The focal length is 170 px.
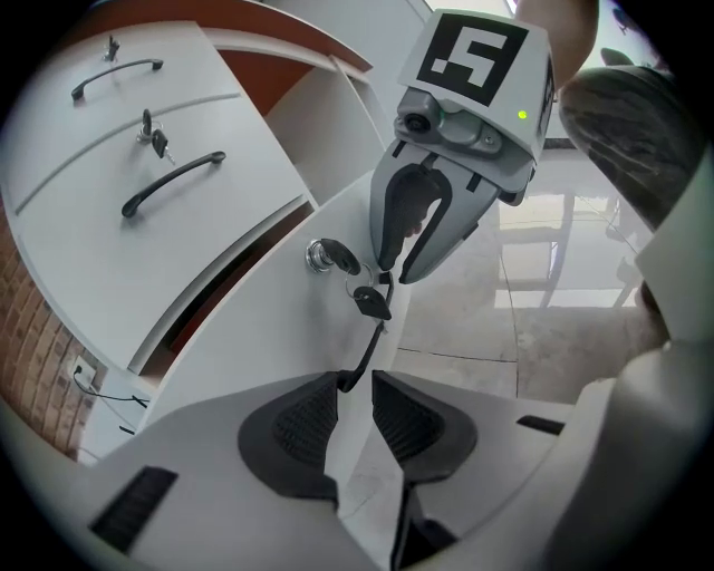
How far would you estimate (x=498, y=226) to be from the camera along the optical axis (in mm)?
394

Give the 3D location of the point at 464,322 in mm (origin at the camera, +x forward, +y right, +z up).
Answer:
(269, 191, -66)

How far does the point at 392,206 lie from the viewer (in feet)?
0.434

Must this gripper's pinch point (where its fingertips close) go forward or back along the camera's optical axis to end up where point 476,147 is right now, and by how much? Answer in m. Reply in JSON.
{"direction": "back", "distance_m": 0.039}

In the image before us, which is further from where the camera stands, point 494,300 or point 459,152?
point 494,300

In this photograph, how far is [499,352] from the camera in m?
0.205

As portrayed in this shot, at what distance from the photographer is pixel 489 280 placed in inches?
11.76

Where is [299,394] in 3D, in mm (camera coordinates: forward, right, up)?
(69, -27, -51)

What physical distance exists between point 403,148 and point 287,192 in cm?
16.8

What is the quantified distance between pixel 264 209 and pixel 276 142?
11.9 centimetres

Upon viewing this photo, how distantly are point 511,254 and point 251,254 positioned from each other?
1.649ft

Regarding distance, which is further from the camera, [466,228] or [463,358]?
[463,358]

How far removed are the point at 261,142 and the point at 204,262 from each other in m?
0.182

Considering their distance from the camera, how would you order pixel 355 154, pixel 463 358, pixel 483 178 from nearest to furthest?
pixel 483 178 < pixel 463 358 < pixel 355 154

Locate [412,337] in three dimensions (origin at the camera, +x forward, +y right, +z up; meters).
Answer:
(0.302, 0.103, -0.097)

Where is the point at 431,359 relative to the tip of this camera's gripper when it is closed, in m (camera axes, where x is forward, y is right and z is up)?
(0.144, 0.114, -0.069)

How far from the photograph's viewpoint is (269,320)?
9.4 cm

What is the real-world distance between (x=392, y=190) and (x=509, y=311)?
291mm

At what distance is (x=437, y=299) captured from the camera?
13.13 inches

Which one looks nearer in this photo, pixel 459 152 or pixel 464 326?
pixel 459 152

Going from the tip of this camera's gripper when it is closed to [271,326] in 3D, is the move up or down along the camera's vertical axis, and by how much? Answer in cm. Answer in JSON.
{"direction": "up", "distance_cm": 2.9}

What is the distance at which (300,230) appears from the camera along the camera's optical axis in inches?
4.31

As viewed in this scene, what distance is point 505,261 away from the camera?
307 millimetres

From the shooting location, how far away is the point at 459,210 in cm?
9.6

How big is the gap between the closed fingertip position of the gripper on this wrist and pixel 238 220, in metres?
0.194

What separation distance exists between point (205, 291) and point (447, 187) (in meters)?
0.234

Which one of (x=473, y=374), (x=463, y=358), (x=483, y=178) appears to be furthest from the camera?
(x=463, y=358)
